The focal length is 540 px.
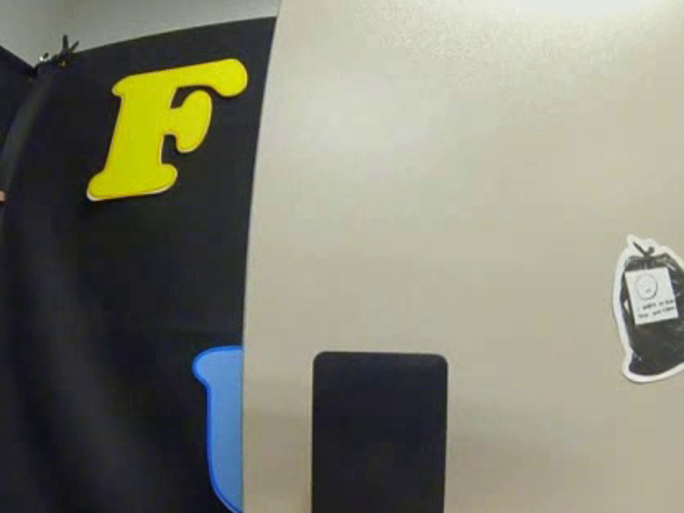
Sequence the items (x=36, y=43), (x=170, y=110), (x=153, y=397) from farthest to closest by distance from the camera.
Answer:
(x=36, y=43)
(x=170, y=110)
(x=153, y=397)

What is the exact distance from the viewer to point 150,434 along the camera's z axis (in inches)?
27.85

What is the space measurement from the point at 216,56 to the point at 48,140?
366 mm

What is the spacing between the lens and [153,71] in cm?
90.7

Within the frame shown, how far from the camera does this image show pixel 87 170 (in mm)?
860

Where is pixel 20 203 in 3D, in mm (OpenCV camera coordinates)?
(-603, -146, 865)

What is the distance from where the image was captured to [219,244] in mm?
770

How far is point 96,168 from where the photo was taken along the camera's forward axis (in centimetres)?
85.8

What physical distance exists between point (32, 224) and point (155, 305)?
0.337m

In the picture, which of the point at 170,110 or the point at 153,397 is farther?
the point at 170,110

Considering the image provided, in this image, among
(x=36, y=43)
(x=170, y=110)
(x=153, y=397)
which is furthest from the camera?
(x=36, y=43)

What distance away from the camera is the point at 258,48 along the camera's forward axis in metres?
0.874

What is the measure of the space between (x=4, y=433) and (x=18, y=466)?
0.233 ft

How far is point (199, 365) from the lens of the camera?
0.716m

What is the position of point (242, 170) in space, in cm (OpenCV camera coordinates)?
(-15.2, -15.5, 79.8)

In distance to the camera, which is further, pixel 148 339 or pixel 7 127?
pixel 7 127

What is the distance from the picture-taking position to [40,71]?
98.3cm

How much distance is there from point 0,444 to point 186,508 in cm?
38.4

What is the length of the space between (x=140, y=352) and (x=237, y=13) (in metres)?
0.809

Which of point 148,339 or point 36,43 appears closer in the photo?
point 148,339

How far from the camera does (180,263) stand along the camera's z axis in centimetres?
77.3

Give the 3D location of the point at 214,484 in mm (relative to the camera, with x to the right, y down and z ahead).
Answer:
(-189, 361, 670)

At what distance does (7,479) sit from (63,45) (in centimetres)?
104.7
